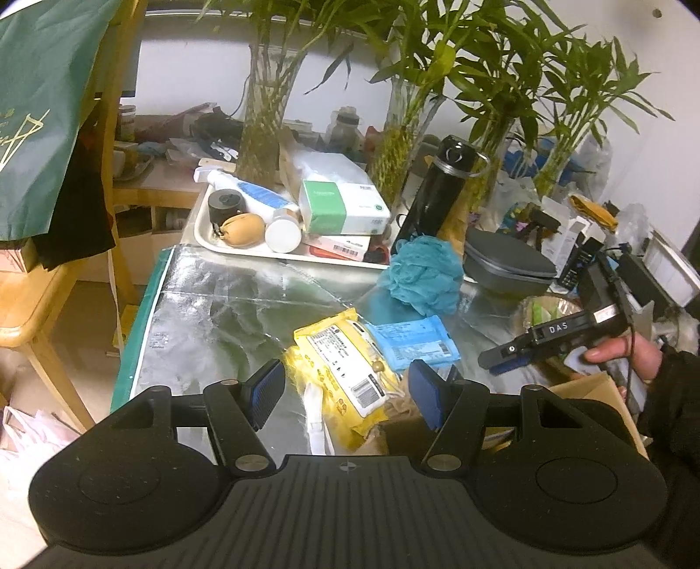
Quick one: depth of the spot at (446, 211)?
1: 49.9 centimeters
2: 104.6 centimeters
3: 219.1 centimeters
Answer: 1
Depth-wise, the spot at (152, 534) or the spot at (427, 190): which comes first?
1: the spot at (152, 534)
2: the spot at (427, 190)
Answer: 1
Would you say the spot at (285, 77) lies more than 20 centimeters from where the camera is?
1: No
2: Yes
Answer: 2
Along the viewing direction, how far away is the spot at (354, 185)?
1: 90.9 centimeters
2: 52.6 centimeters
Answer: 2
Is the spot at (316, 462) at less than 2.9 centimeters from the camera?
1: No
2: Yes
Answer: 1
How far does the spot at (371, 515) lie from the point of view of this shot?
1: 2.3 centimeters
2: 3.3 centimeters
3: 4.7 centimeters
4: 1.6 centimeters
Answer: 3
